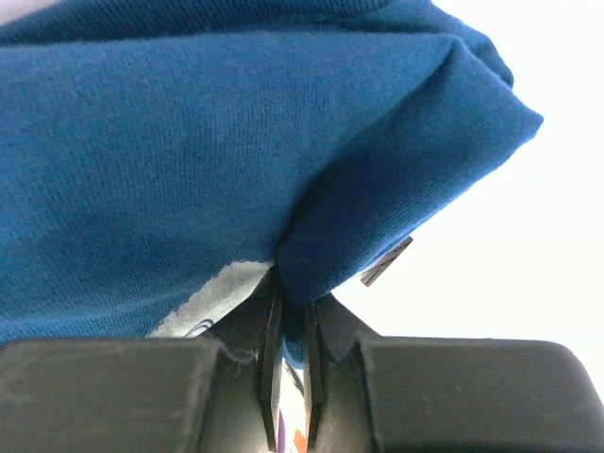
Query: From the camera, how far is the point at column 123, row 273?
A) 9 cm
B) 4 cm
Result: A
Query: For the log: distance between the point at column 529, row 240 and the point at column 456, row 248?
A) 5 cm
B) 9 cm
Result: A
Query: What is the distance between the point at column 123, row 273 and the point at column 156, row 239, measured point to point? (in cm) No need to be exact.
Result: 1 cm.
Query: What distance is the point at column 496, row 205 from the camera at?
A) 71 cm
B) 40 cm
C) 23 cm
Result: C
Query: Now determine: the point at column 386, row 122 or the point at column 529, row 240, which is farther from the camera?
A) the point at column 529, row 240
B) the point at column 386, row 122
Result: A
